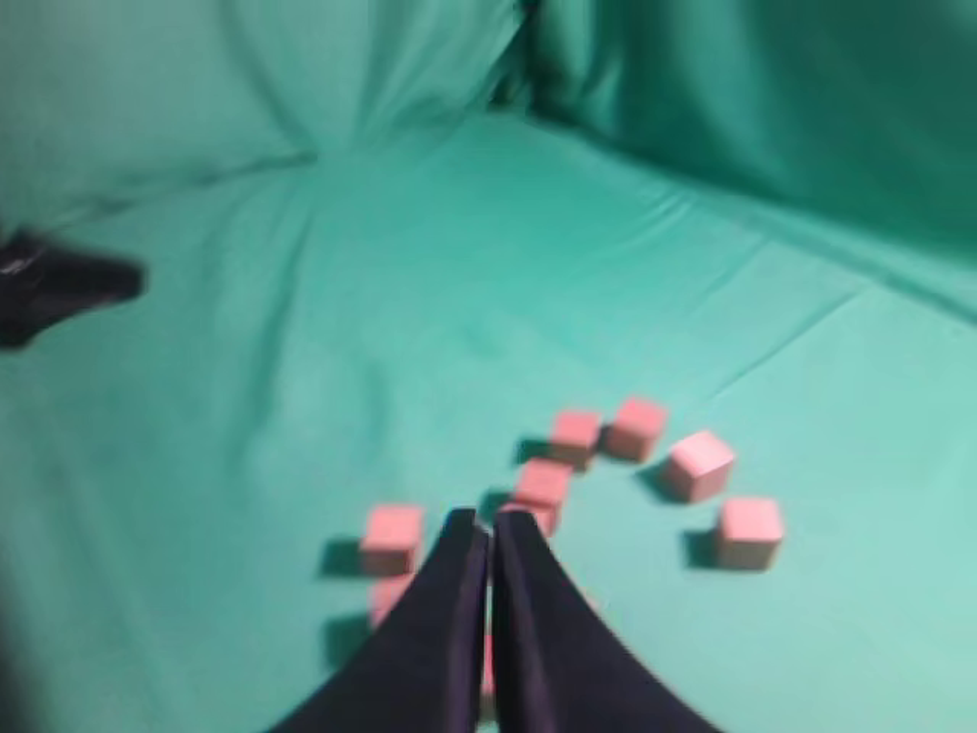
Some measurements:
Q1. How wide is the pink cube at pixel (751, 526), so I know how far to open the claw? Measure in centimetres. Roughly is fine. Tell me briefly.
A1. Around 4 cm, I'd say.

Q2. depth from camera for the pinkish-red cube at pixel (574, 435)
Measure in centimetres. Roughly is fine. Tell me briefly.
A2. Estimated at 51 cm.

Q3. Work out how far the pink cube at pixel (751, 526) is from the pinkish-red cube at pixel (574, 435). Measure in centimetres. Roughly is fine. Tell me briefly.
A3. About 12 cm apart.

